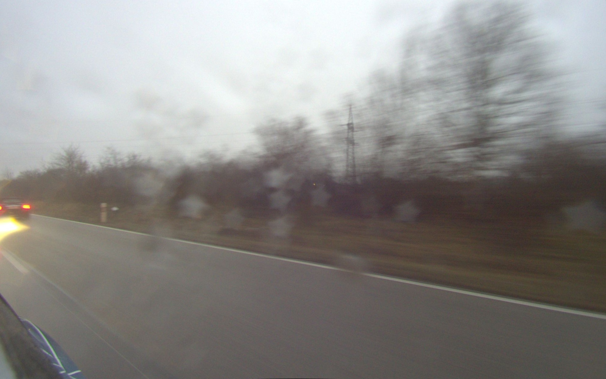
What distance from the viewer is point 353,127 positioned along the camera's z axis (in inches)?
505

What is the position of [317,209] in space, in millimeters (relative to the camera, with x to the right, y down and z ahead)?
(719, 776, 11862)

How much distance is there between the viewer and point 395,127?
11800 millimetres

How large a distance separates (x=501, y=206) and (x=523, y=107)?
13.5 ft

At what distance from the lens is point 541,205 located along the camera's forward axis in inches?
298

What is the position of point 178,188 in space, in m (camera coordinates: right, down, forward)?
(-7.33, 0.00, 19.31)

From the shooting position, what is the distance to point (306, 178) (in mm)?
12356

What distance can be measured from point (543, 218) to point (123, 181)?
26217 millimetres

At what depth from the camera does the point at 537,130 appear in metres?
8.47

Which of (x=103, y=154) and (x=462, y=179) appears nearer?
(x=462, y=179)

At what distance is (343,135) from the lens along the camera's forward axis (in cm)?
1275

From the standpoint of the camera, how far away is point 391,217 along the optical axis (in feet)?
31.9

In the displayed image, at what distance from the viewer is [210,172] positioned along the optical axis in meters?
18.7

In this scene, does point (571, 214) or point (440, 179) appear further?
point (440, 179)

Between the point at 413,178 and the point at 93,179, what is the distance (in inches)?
1167

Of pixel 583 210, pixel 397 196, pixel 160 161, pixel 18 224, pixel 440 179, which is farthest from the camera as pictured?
pixel 160 161

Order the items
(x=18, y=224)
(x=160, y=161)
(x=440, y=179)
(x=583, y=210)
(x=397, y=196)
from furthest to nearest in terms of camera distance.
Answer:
1. (x=160, y=161)
2. (x=18, y=224)
3. (x=397, y=196)
4. (x=440, y=179)
5. (x=583, y=210)

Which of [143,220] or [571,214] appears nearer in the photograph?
[571,214]

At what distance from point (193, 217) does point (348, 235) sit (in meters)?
9.55

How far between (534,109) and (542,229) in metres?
4.30

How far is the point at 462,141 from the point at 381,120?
316 cm

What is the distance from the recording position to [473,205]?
887cm

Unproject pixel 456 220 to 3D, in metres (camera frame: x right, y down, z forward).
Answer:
(4.33, 0.86, 8.62)
